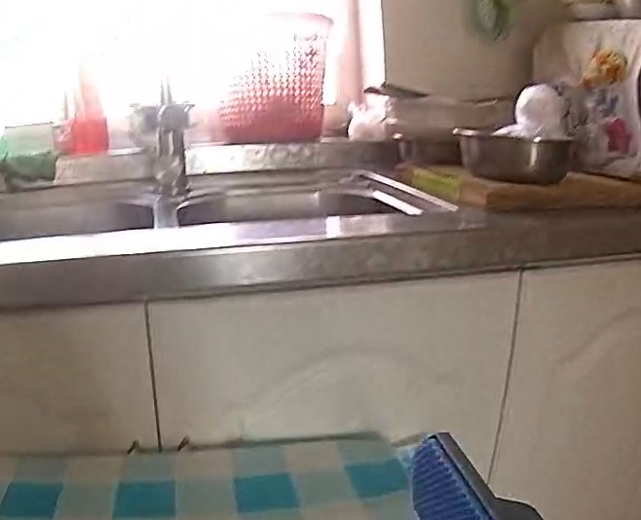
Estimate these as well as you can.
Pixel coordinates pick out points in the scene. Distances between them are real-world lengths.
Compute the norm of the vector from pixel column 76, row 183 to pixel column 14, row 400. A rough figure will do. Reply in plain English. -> The vector from pixel column 76, row 183 to pixel column 14, row 400 has a length of 531 millimeters.
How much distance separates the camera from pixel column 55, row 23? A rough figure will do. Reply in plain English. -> Looking through the camera, pixel column 55, row 23 is about 1012 millimeters away.
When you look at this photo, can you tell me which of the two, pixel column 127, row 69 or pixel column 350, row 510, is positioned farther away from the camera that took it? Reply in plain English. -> In this photo, of pixel column 127, row 69 and pixel column 350, row 510, the more distant one is pixel column 127, row 69.
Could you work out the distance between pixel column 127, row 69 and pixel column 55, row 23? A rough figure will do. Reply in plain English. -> Measured in 3D, the distance from pixel column 127, row 69 to pixel column 55, row 23 is 176 millimeters.
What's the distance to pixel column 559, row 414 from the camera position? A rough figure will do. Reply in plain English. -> The range from the camera to pixel column 559, row 414 is 722 millimeters.
